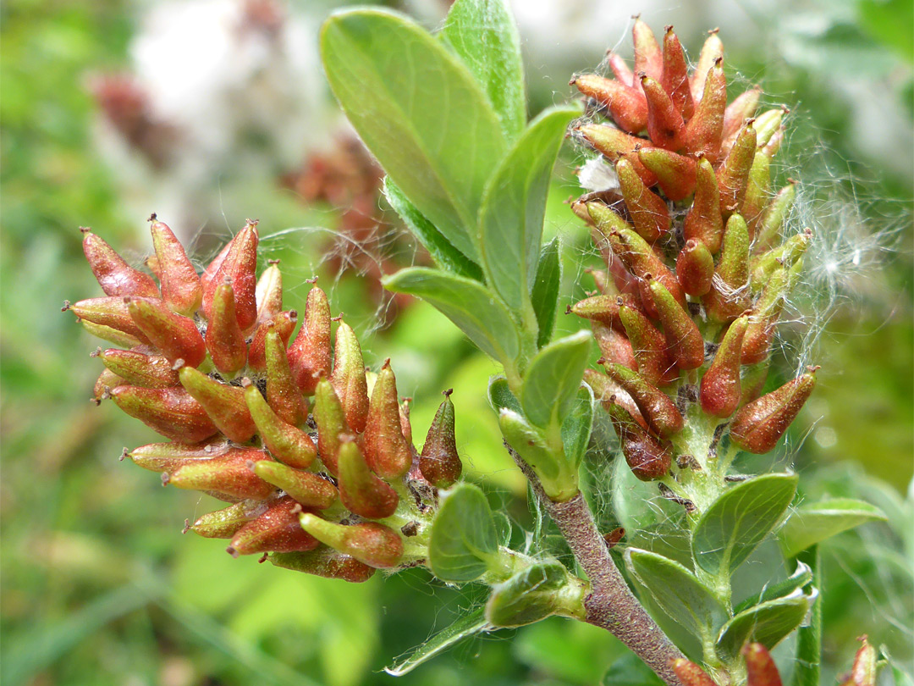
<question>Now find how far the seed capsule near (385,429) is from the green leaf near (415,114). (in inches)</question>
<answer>0.7 in</answer>
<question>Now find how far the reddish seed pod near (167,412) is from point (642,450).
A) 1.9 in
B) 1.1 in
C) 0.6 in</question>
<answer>B) 1.1 in</answer>
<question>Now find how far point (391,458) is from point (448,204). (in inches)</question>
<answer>0.6 in</answer>
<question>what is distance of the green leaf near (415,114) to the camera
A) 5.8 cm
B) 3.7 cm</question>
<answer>A) 5.8 cm</answer>
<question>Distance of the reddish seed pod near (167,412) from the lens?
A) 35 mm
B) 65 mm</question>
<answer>B) 65 mm</answer>
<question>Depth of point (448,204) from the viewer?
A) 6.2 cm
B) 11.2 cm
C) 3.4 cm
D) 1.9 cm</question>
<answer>A) 6.2 cm</answer>
